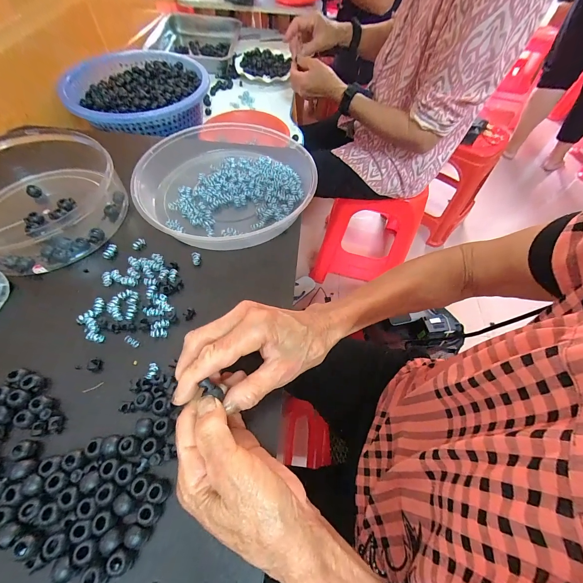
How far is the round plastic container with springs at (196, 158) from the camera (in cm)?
38.7
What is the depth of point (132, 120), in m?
0.547
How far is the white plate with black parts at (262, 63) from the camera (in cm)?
80.9
